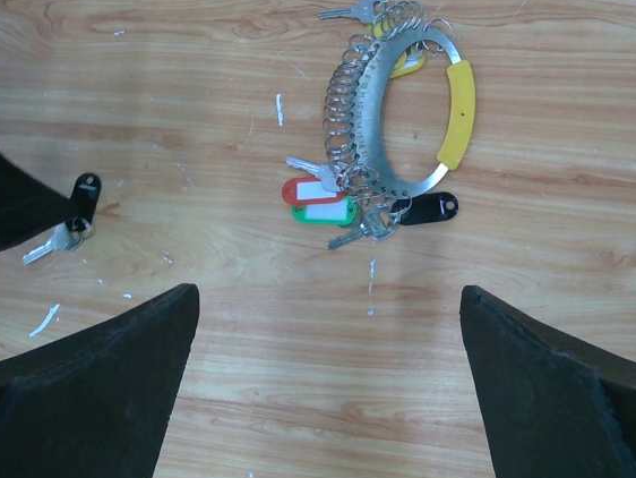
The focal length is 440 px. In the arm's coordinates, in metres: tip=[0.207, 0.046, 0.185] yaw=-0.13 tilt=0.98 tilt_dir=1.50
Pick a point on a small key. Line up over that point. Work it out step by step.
Small key: at (61, 240)
Going straight down, the gripper lands at: (357, 292)
Gap right in the picture ≈ -0.238 m
Gap up in the picture ≈ 0.040 m
Picture right, in the arm's axes = (cos(yaw), sin(yaw)) = (cos(-0.13), sin(-0.13)) = (0.992, -0.130)
Picture up, in the arm's axes = (-sin(yaw), cos(yaw)) = (0.130, 0.992)
Move = gap right * picture right + gap up * picture up = -0.238 * (0.992, -0.130) + 0.040 * (0.130, 0.992) = (-0.231, 0.071) m
Goal = tip + move = (0.207, 0.046) + (-0.231, 0.071) = (-0.024, 0.117) m
Length of the move = sqrt((-0.231)^2 + 0.071^2) = 0.242 m
Lined up to begin with (within 0.02 m)? 0.242 >= 0.02, so no
